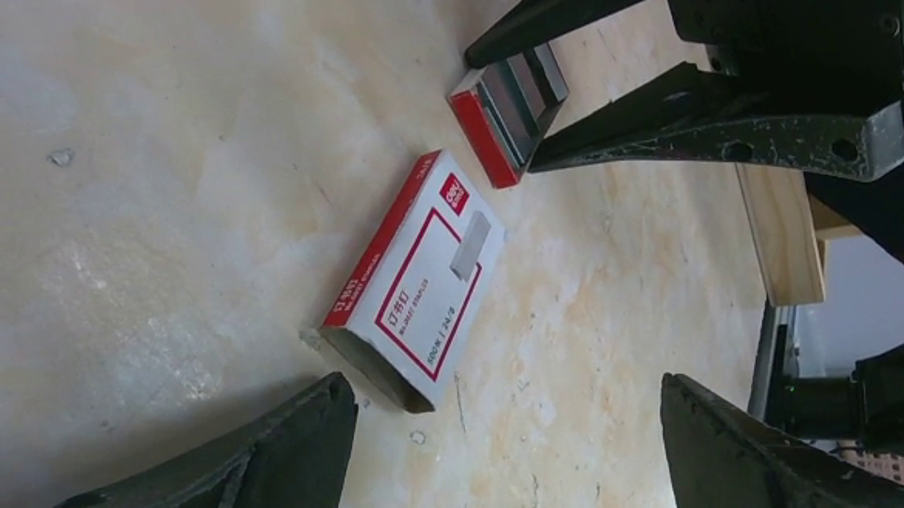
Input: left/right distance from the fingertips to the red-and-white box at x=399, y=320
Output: left 3 cm
